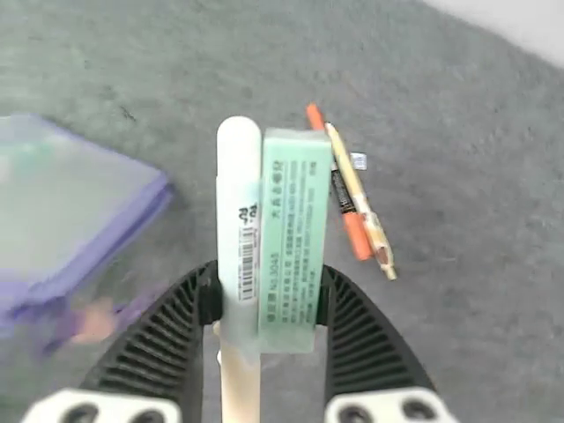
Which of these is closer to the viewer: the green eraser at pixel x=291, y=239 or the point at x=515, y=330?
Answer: The green eraser at pixel x=291, y=239
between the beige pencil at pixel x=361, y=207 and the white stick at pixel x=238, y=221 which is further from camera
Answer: The beige pencil
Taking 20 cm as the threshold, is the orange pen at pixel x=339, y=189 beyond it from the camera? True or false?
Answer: True
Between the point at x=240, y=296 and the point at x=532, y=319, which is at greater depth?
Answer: The point at x=532, y=319
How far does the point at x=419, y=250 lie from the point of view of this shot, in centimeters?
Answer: 35.0 cm
